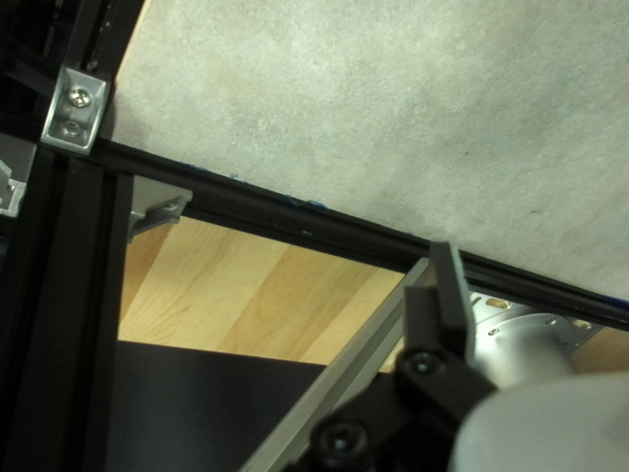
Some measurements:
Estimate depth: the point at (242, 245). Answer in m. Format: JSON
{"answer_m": 0.349}

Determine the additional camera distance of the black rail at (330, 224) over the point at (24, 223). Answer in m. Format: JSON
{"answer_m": 0.099}

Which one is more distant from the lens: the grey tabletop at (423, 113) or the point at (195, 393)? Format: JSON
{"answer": "point at (195, 393)"}

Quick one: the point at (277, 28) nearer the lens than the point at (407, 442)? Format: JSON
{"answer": false}

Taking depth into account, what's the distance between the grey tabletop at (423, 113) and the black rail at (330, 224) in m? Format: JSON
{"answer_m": 0.082}

